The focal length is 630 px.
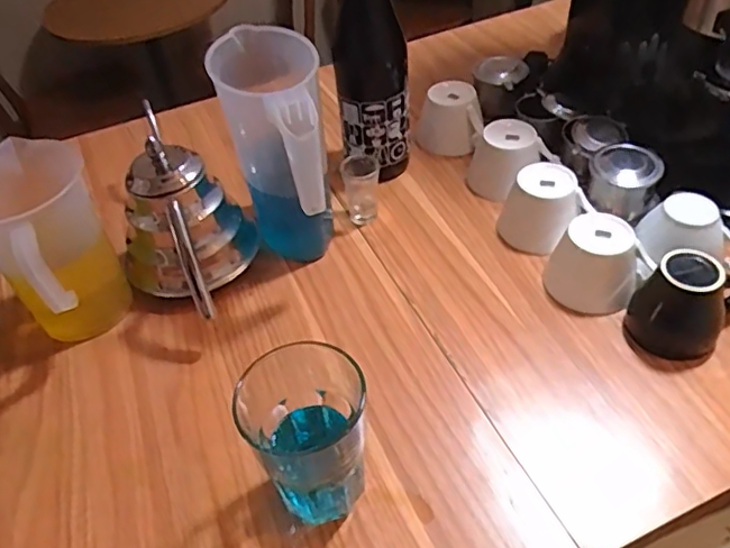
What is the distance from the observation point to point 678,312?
0.544 m

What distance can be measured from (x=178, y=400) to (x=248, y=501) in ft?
0.408

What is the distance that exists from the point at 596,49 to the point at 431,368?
0.507m

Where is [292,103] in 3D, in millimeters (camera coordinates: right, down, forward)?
(-61, -144, 529)

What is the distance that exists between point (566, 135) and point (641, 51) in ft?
0.536

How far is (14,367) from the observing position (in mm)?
620

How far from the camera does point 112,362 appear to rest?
60.6 centimetres

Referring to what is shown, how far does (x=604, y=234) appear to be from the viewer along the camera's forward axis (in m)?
0.598

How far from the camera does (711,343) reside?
560 millimetres

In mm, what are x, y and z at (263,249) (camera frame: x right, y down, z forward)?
(-112, -27, 693)

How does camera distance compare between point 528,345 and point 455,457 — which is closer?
point 455,457

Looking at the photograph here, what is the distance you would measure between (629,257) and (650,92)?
29.6cm

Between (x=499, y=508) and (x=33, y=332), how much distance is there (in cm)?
48.6

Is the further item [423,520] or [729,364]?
[729,364]

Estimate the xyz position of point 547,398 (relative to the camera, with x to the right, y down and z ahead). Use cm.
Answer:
(15.8, 10.7, 54.2)

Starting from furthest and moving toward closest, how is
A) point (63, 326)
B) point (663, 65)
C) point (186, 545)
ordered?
1. point (663, 65)
2. point (63, 326)
3. point (186, 545)

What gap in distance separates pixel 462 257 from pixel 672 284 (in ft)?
0.684

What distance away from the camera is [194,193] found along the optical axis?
1.963 feet

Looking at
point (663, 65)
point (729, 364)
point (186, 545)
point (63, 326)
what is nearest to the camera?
point (186, 545)

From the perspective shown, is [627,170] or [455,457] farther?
[627,170]

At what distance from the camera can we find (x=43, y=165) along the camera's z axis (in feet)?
2.002

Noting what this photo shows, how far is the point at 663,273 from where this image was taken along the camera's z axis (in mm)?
541

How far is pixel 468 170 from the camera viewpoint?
774mm
